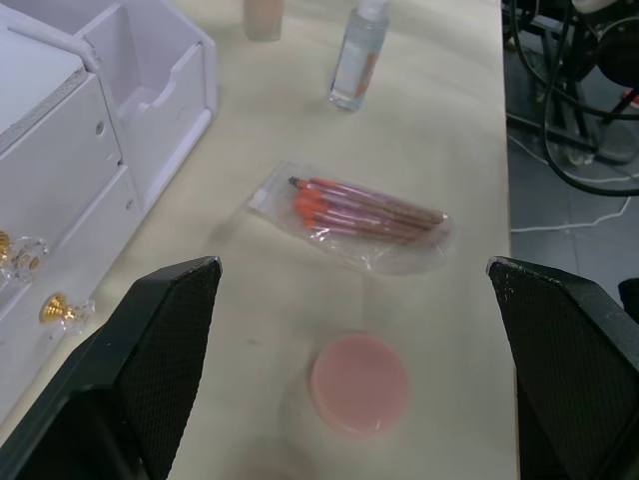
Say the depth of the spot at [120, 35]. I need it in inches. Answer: 10.3 in
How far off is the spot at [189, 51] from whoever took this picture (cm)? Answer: 25.7 cm
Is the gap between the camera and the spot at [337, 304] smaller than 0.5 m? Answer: Yes
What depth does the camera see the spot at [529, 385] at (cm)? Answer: 8.2 cm
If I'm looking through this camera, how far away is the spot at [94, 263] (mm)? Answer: 206 mm
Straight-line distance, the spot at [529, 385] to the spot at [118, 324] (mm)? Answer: 81 mm
